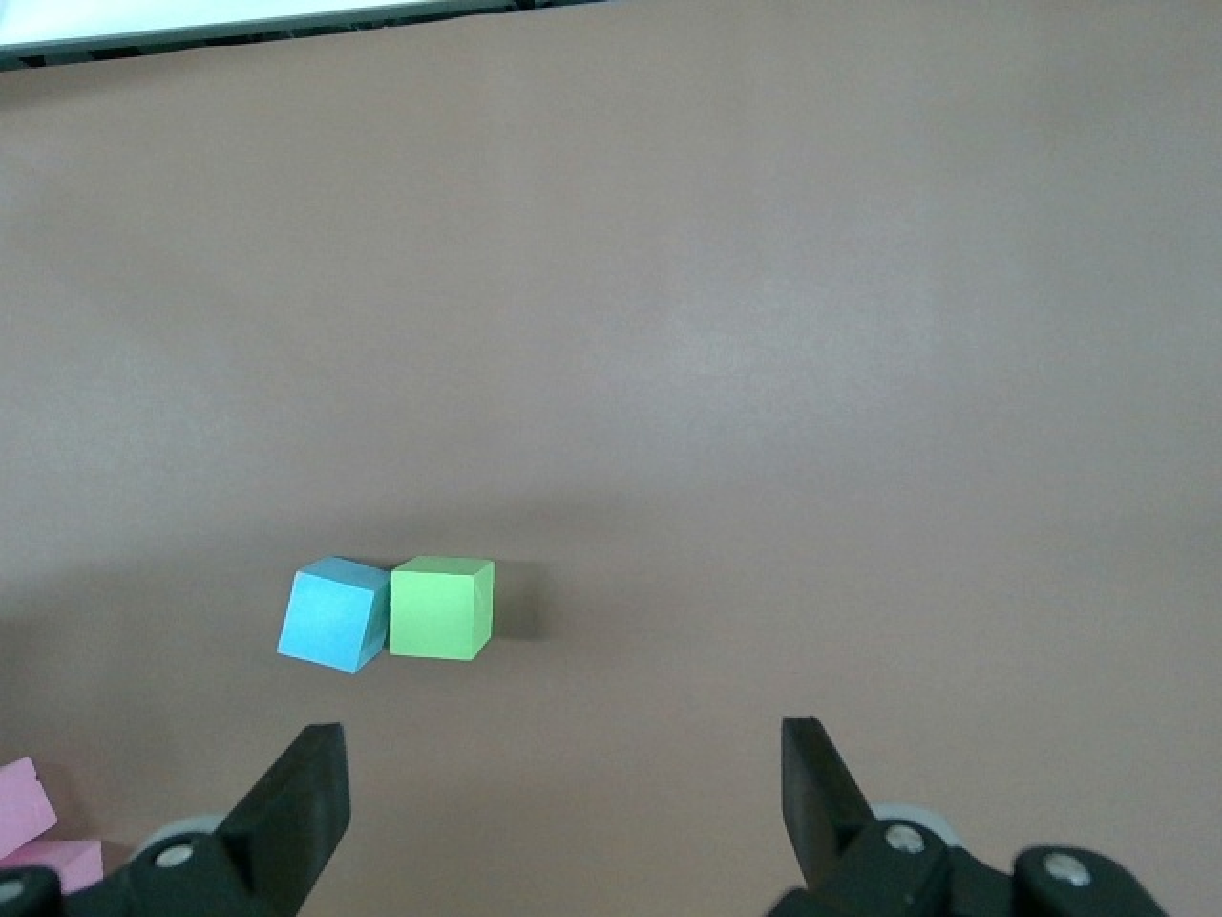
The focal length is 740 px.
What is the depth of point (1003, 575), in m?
0.560
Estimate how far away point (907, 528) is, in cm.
56.2
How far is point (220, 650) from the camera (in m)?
0.586
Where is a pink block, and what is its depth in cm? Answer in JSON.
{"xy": [73, 858], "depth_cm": 57.5}
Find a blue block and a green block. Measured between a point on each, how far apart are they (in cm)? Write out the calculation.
Blue block: at (337, 619), depth ≈ 52.0 cm
Green block: at (440, 593), depth ≈ 51.4 cm
Difference in the image plane ≈ 7.7 cm
Depth difference = 52.0 - 51.4 = 0.6 cm
Distance = √(difference in the image plane² + depth difference²) = √(7.7² + 0.6²) = 7.7 cm
